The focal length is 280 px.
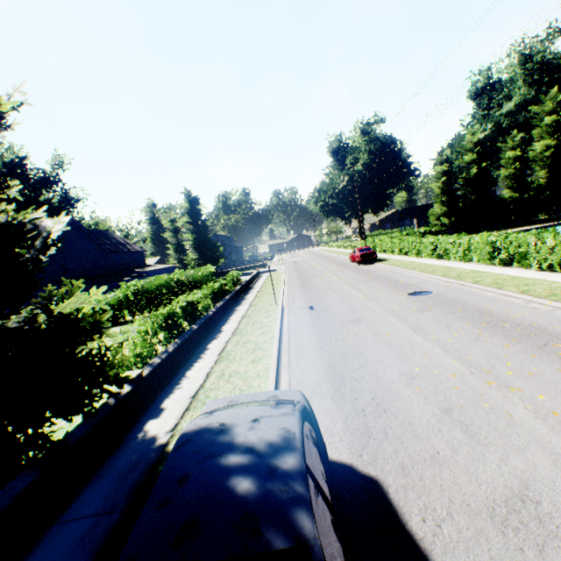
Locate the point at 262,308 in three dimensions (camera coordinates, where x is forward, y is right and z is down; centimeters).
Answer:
(1630, -104, 160)

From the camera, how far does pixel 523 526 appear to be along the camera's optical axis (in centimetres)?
306

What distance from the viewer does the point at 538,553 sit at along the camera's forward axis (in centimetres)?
280

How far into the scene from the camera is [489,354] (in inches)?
263

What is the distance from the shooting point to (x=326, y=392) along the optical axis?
644 centimetres

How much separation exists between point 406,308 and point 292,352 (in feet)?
17.5

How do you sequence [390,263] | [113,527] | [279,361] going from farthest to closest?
[390,263], [279,361], [113,527]

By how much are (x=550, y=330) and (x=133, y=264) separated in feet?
157

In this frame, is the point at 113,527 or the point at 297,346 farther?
the point at 297,346

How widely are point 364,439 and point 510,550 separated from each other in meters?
2.12

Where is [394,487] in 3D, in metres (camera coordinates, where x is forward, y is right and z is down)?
(3.80, 1.54, 2.81)

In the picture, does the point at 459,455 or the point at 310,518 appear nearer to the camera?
the point at 310,518

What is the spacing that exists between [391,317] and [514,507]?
299 inches

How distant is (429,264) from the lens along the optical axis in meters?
20.2

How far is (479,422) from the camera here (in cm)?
465

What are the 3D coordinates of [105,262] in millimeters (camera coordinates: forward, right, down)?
(37719, -23515, -2416)

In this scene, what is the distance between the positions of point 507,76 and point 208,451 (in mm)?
62924

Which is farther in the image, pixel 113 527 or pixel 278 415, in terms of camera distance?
pixel 113 527

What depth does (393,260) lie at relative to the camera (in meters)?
25.8

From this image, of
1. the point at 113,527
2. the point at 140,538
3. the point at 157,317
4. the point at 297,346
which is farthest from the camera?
the point at 157,317

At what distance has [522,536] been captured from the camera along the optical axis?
297 centimetres

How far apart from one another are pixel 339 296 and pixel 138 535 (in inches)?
572

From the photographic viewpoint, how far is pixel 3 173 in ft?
15.8
